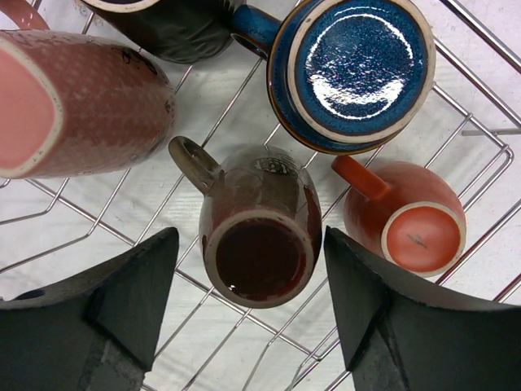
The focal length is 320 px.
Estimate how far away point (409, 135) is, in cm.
21.3
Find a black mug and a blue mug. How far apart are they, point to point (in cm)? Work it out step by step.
Black mug: at (183, 32), depth ≈ 12.7 cm
Blue mug: at (352, 63), depth ≈ 10.4 cm
Difference in the image plane ≈ 6.6 cm
Depth difference = 12.7 − 10.4 = 2.3 cm
Total distance = √(difference in the image plane² + depth difference²) = √(6.6² + 2.3²) = 7.0 cm
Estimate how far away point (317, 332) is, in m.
0.261
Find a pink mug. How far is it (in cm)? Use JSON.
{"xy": [87, 106], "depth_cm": 11.3}
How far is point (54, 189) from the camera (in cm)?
22.8
